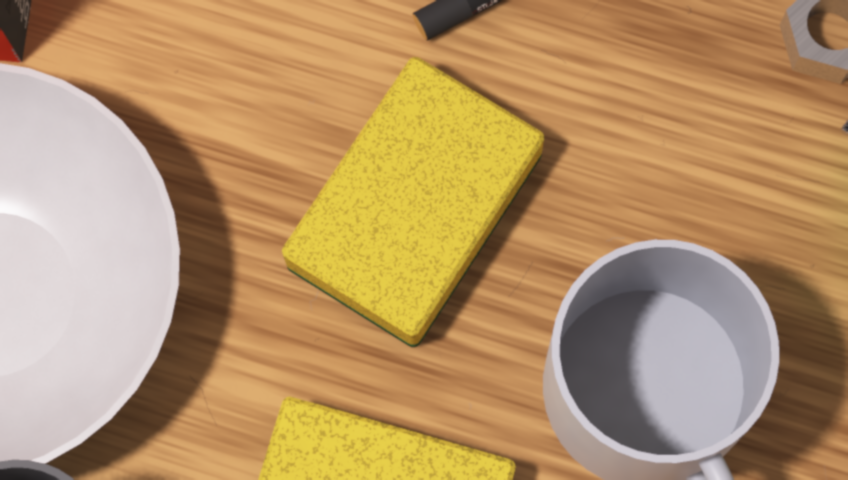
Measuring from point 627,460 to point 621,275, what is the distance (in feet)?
0.285

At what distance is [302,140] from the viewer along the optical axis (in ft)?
3.090

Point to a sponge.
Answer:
(413,201)

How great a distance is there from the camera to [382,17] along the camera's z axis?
3.133 feet

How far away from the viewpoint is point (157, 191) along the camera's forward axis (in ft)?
2.889

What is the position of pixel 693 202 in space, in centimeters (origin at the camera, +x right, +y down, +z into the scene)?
(12.0, -1.7, 93.3)

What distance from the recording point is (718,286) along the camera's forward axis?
0.869 meters

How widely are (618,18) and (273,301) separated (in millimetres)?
202

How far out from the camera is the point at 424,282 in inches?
35.21

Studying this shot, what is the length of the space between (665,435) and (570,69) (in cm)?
17.1

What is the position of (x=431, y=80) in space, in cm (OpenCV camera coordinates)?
(0.3, -6.9, 91.5)

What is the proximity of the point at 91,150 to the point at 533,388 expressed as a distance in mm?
218

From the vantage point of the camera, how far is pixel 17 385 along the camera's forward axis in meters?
0.912

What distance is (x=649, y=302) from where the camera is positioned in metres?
0.918

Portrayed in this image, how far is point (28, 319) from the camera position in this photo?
0.920 metres
